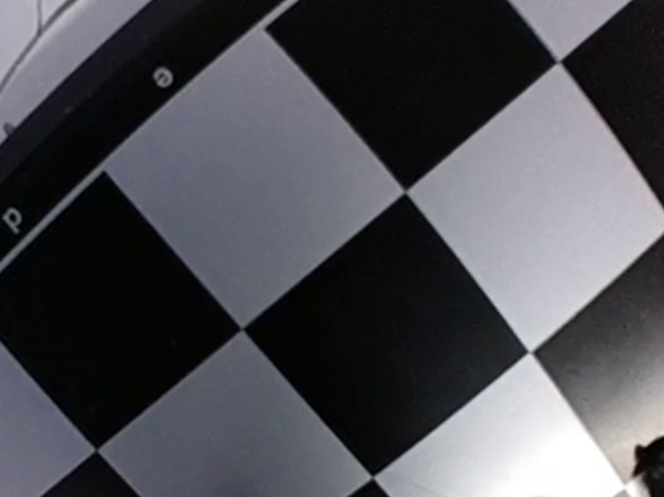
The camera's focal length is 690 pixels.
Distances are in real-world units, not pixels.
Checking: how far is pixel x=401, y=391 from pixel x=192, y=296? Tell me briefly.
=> About 35 millimeters.
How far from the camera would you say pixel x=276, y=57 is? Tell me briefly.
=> Roughly 97 millimeters.
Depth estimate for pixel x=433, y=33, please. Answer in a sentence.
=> It's 98 millimeters away.
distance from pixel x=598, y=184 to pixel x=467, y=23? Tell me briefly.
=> Straight line: 31 millimeters.
